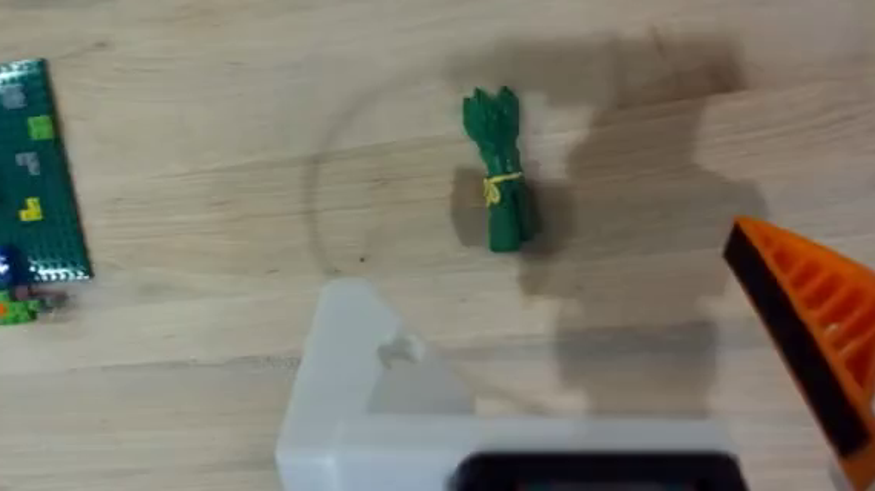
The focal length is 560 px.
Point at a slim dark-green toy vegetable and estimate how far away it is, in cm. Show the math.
Pixel: (501, 169)
Edges: (488, 92), (509, 252)
Span in pixels = √((509 - 488)² + (252 - 92)²) = 161 px
Actual span ≈ 9.8 cm
Distance = focal length · actual span / span in pixels = 560 · 9.8 / 161 = 34.1 cm
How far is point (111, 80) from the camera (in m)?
0.39
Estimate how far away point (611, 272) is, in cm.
35.7
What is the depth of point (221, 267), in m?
0.40
